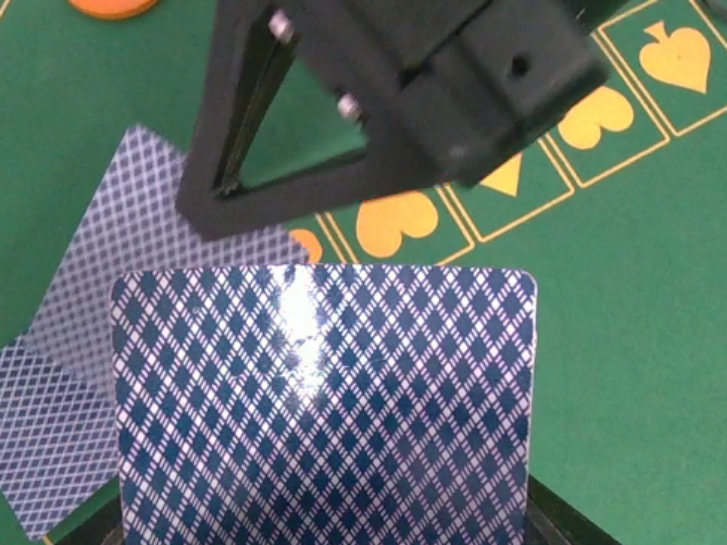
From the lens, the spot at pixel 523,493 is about 3 in away.
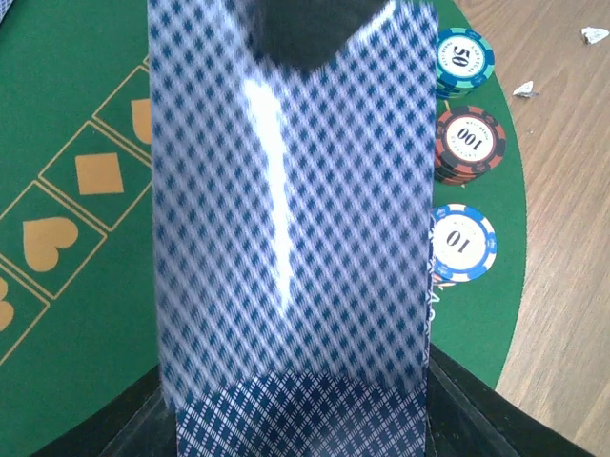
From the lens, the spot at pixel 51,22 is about 9 in away.
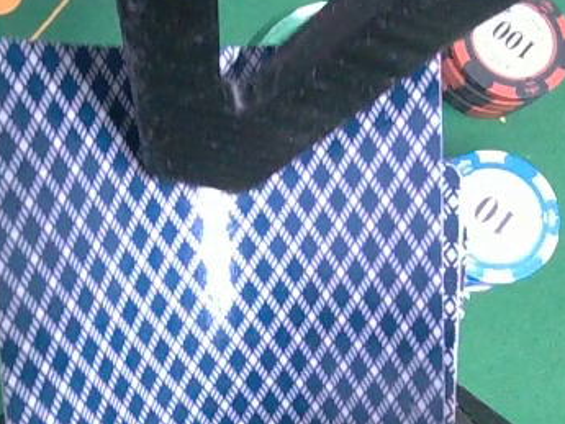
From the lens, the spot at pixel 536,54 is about 8 in away.
